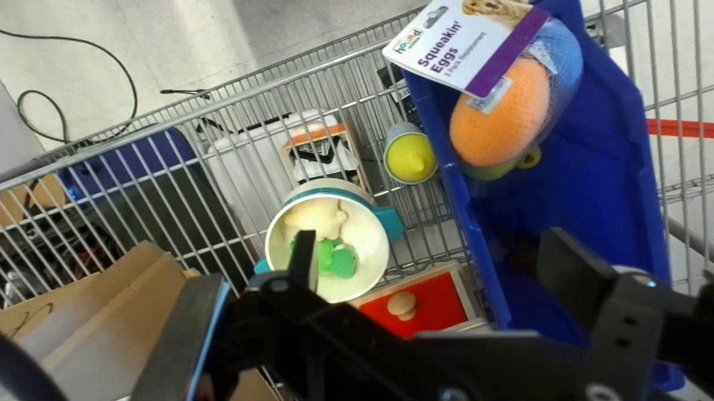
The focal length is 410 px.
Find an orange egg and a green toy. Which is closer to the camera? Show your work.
Orange egg: pixel (492, 137), depth ≈ 26.5 cm
Green toy: pixel (336, 254), depth ≈ 44.4 cm
Depths: 26.5 < 44.4
Closer: orange egg
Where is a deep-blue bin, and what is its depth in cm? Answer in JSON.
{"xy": [586, 192], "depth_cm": 36.9}
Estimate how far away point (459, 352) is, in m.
0.090
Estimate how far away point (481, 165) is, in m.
0.289
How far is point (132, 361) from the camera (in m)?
0.414
